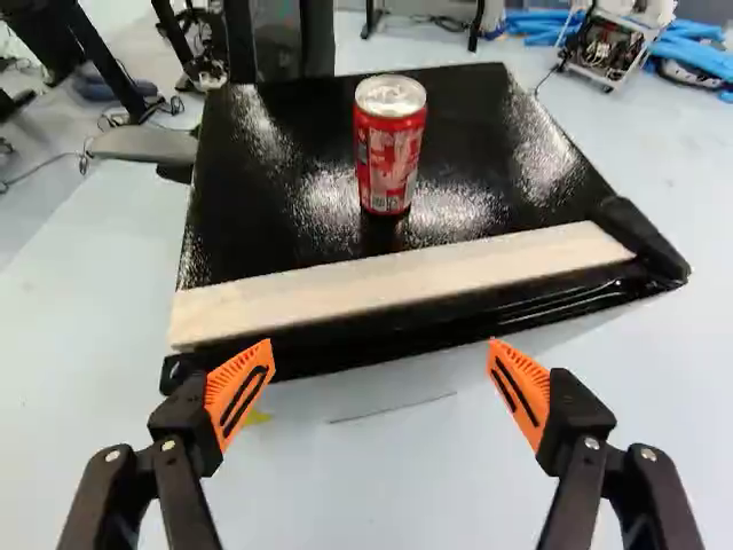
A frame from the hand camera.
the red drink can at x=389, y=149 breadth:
55 millimetres.
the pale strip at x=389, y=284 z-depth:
246 millimetres.
